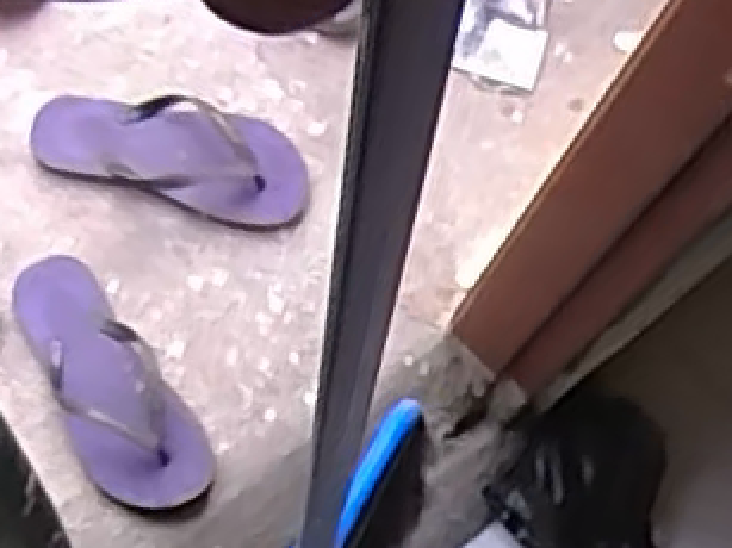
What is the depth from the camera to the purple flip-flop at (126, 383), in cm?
127.5
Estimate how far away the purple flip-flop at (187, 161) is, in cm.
134.7
